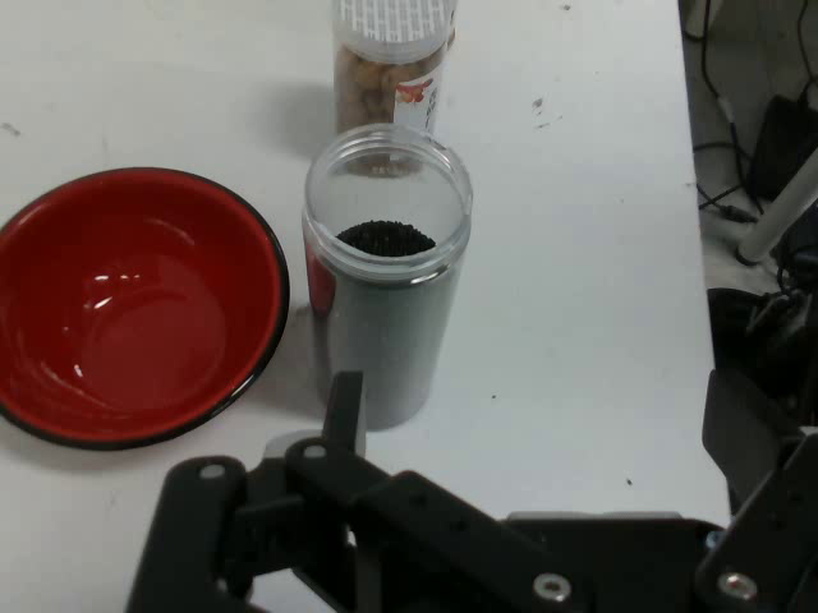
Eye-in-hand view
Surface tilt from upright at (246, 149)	90 degrees
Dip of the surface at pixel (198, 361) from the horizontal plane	3 degrees
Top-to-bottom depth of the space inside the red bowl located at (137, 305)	5.6 centimetres
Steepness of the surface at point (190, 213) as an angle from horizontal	65 degrees
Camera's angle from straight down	28 degrees
